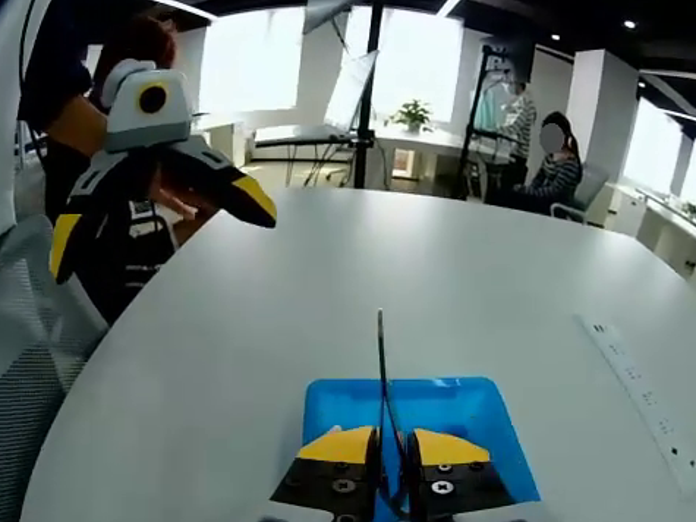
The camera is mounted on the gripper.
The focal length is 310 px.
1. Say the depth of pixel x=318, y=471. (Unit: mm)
I'd estimate 70mm.
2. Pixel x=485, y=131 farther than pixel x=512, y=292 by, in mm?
Approximately 1224mm.
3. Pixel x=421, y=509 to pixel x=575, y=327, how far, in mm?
Around 357mm.
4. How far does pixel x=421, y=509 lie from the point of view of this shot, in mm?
I'd say 56mm.
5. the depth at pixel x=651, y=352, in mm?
Roughly 246mm from the viewpoint.
